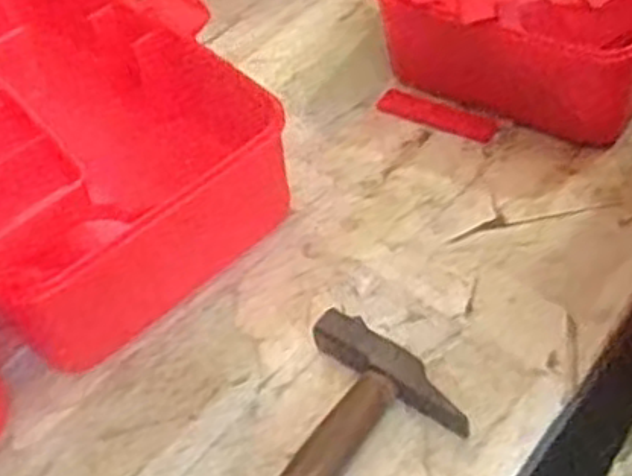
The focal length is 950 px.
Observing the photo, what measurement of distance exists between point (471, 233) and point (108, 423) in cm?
24.1

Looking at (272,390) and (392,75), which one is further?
(392,75)

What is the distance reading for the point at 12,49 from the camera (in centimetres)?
73.4

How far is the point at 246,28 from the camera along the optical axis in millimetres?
775

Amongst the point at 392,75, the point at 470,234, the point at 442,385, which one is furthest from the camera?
the point at 392,75

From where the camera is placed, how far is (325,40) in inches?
29.23

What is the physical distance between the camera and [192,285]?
0.587 metres

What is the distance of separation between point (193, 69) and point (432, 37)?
0.515 ft

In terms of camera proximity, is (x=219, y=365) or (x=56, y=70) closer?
(x=219, y=365)

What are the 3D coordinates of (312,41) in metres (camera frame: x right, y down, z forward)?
(-0.002, -0.155, 0.746)

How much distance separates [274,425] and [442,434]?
0.300 feet

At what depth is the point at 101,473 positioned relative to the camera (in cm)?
52.2

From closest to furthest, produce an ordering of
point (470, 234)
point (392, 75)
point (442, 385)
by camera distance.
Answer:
point (442, 385)
point (470, 234)
point (392, 75)

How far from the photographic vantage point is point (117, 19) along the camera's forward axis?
0.674m

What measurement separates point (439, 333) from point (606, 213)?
13.9 cm

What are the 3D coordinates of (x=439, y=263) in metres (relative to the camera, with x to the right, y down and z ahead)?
(0.076, 0.016, 0.578)

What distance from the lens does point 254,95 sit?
591 mm

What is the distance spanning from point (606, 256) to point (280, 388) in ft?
0.683

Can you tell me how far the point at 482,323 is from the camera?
1.779 feet

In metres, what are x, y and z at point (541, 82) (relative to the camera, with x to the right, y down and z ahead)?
(0.147, -0.101, 0.602)

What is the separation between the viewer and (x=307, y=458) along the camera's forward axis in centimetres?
49.6

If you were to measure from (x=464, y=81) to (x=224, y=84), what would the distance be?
163mm
